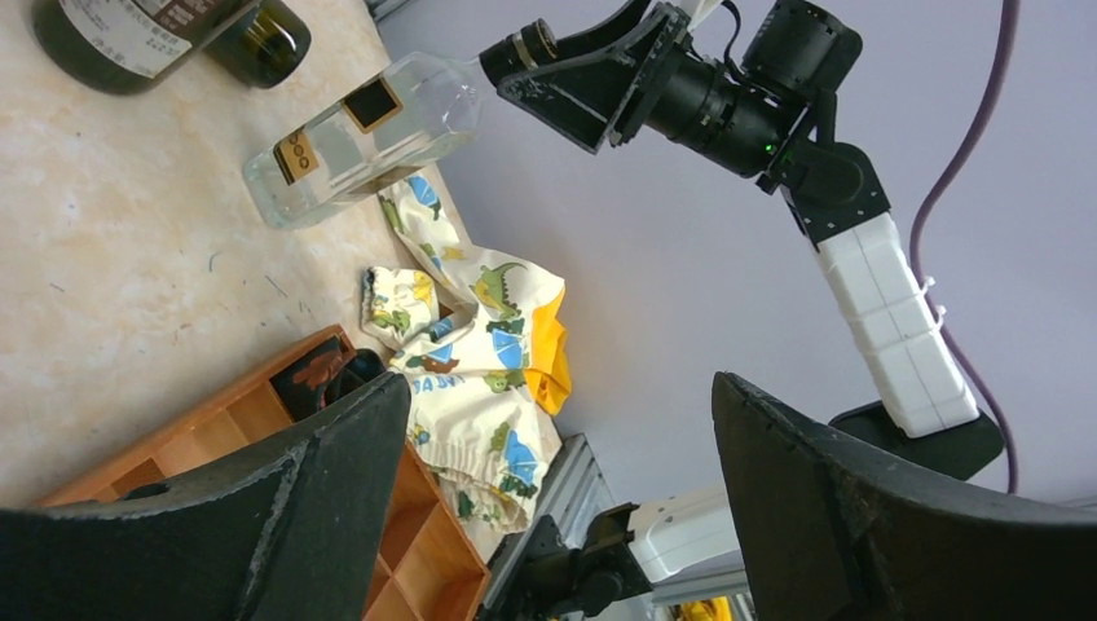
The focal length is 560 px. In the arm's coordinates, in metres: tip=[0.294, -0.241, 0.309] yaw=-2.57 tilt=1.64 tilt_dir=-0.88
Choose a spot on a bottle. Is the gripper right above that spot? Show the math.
Bottle: pixel (119, 42)
Going straight down, the gripper lands at: (13, 610)
Offset right in the image ≈ -0.155 m (as if seen from straight overhead; perspective puts the point's pixel right of the landing spot)
Offset up in the image ≈ 0.272 m
Image right, in the arm's axes = (cos(yaw), sin(yaw)) = (cos(-2.57), sin(-2.57)) = (-0.841, -0.541)
Image up, in the arm's axes = (-sin(yaw), cos(yaw)) = (0.541, -0.841)
Move = offset right * image right + offset up * image up = -0.155 * (-0.841, -0.541) + 0.272 * (0.541, -0.841) = (0.278, -0.145) m
Goal = tip + move = (0.294, -0.241) + (0.278, -0.145) = (0.572, -0.386) m
Length of the move = sqrt(0.278^2 + (-0.145)^2) = 0.314 m
Lined up (within 0.02 m)? 0.314 >= 0.02, so no
